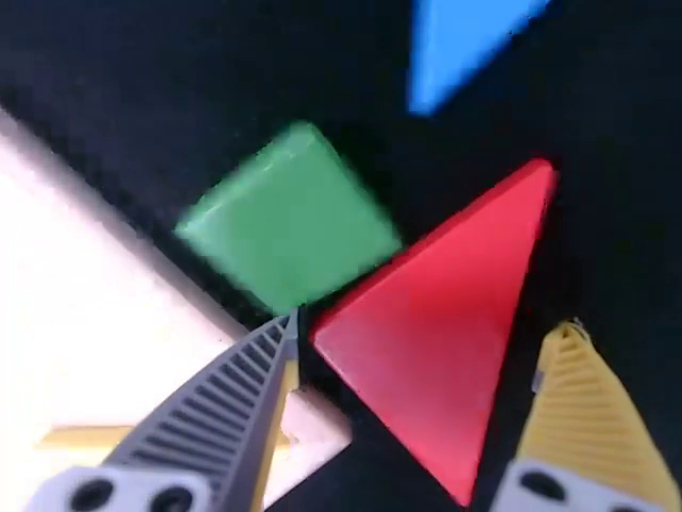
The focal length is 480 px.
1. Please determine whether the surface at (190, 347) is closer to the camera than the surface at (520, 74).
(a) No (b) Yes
(a) No
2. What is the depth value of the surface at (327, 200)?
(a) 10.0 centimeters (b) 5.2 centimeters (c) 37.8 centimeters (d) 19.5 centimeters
(a) 10.0 centimeters
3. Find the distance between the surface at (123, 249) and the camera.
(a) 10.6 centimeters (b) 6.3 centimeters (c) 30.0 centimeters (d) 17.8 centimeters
(a) 10.6 centimeters
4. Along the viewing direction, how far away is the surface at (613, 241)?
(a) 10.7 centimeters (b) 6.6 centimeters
(a) 10.7 centimeters
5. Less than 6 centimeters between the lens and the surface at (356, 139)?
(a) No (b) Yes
(a) No
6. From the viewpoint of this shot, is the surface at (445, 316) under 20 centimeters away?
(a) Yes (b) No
(a) Yes
